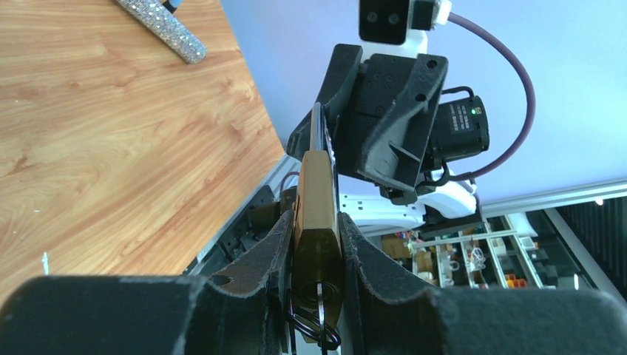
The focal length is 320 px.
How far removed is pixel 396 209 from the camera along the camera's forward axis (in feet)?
1.863

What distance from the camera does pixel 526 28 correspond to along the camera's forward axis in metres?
0.617

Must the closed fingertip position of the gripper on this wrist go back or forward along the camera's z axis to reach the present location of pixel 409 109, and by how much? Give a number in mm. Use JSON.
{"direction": "forward", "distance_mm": 52}

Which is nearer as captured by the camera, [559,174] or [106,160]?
[106,160]

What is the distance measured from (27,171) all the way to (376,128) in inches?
12.88

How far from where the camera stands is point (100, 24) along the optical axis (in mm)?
400

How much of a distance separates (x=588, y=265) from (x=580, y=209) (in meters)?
0.739

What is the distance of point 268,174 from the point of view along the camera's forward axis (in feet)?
2.321

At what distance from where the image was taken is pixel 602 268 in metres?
3.998

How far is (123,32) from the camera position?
0.430 metres

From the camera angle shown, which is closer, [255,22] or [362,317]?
[362,317]

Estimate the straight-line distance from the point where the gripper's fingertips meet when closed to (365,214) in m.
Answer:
0.416

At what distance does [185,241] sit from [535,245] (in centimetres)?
515.9

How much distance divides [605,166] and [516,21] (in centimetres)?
38.7

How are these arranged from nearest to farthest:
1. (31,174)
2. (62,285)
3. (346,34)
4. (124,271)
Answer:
(62,285) → (31,174) → (124,271) → (346,34)

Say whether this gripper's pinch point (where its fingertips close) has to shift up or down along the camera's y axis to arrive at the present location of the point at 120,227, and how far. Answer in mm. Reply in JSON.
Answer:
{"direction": "down", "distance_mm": 37}

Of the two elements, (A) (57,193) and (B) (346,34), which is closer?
(A) (57,193)

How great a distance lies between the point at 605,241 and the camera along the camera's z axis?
12.882ft

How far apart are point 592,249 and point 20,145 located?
552.6cm

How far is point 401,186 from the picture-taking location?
0.215 metres

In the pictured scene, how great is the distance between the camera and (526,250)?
4393 millimetres

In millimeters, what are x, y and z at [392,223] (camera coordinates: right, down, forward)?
(131, 77, 573)

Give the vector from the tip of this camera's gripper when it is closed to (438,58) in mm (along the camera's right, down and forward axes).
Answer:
(86, -103, 75)

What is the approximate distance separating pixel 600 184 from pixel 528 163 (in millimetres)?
161

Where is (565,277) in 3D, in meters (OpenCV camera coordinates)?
(3.134, 1.239, 4.024)

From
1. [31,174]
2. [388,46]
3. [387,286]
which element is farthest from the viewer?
[31,174]

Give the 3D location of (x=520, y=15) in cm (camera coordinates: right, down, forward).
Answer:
(38.8, -31.8, 61.0)
